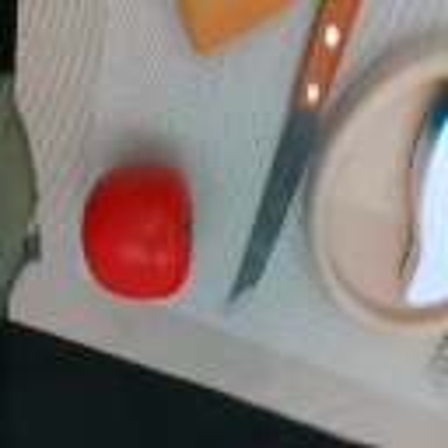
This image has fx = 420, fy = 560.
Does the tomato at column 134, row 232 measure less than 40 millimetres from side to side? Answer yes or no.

no

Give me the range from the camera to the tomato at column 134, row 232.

0.218 metres

